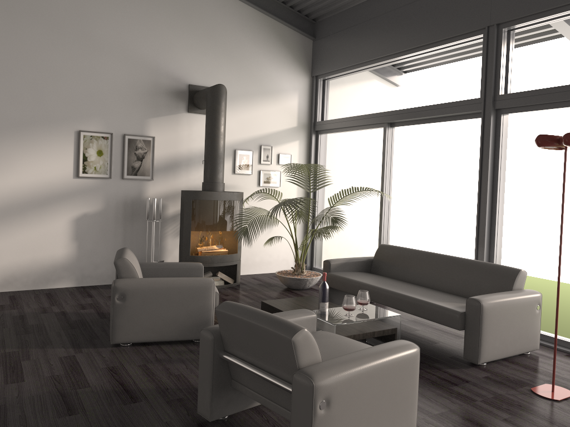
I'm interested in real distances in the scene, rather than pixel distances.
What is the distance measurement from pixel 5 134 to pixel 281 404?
15.7 feet

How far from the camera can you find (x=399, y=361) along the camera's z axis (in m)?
2.54

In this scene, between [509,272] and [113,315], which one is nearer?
[113,315]

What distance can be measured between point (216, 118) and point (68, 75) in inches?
72.2

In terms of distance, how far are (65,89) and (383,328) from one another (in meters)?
4.60

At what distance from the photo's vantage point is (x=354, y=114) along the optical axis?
8.26 meters

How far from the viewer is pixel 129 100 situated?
20.8 feet

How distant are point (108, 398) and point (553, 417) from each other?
276cm

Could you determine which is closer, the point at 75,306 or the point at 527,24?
the point at 527,24

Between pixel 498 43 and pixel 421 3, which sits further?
pixel 421 3

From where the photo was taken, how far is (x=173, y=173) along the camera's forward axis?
667cm

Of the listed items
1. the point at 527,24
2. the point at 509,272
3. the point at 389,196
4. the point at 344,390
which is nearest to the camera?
the point at 344,390

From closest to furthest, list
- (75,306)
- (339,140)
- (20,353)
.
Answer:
(20,353) < (75,306) < (339,140)

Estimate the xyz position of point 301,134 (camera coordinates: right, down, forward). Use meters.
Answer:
(0.26, -0.93, 7.72)

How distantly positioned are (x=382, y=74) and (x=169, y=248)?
466cm

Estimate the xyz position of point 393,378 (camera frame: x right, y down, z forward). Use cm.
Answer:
(55, 94, 251)

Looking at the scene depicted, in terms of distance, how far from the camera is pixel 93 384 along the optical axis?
326cm

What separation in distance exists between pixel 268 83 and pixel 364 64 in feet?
4.86

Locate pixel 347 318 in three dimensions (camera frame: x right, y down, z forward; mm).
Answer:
(487, 965, 3837)

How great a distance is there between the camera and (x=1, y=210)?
18.5ft

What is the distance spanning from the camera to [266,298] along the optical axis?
230 inches

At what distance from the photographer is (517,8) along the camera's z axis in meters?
4.77

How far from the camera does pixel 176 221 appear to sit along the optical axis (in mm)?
6718
